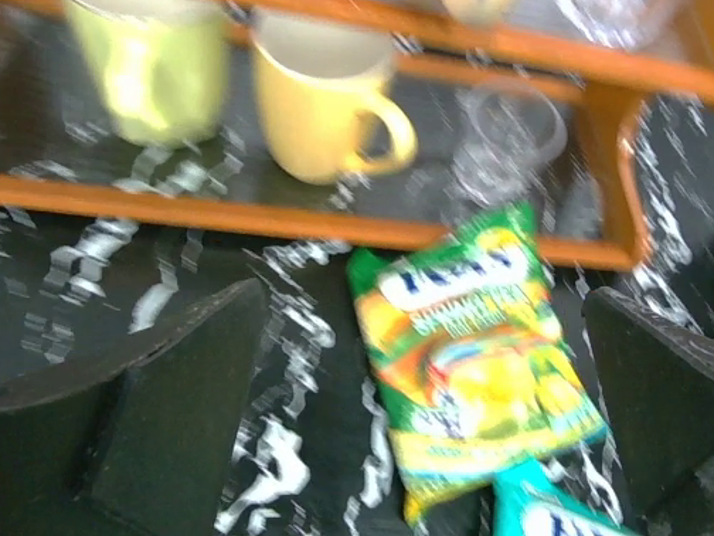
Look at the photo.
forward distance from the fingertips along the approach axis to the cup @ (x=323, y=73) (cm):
17.9
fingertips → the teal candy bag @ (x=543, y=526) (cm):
20.5
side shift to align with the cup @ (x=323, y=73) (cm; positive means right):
-6.0
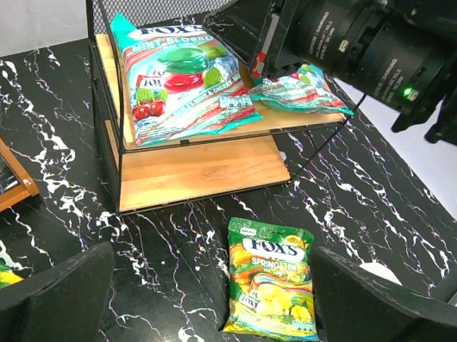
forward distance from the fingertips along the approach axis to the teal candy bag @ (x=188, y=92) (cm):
22.0
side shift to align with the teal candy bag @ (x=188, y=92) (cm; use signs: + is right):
-2.8
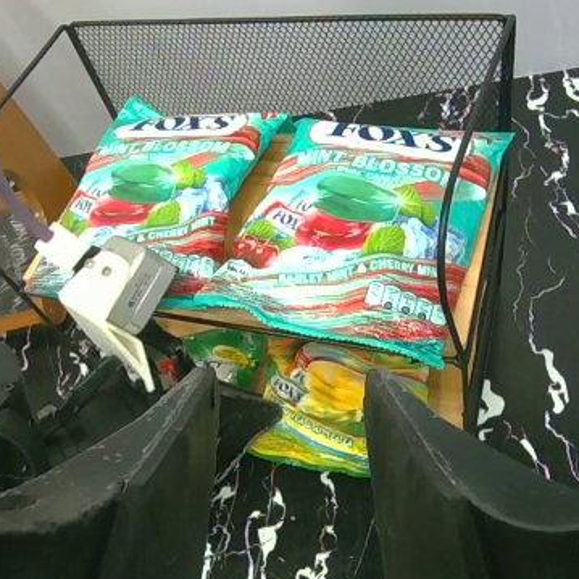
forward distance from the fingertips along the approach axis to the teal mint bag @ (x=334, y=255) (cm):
14.5
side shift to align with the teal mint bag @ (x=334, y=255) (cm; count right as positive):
2.4
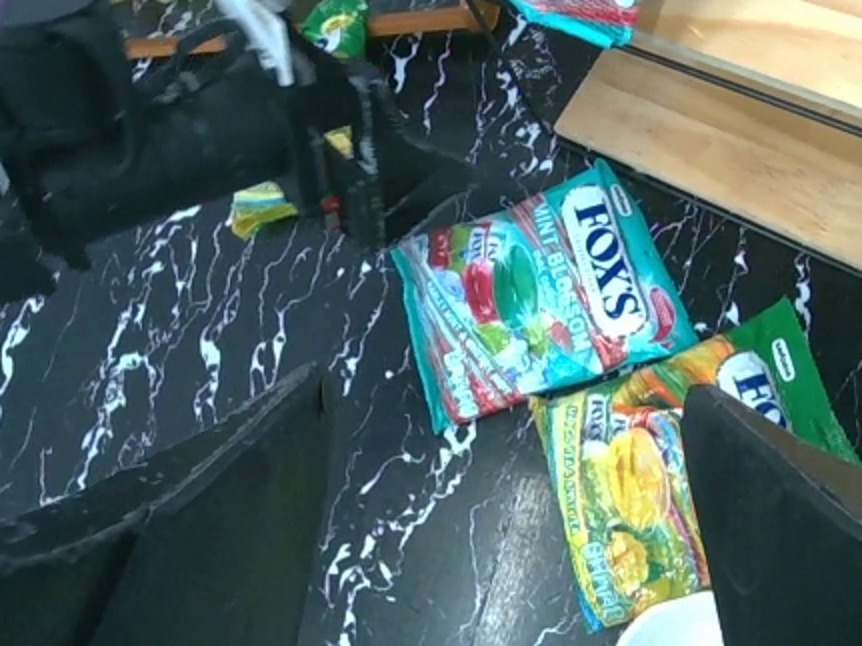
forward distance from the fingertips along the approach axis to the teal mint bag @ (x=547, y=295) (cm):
22.2
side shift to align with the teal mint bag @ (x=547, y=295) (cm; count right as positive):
2.6
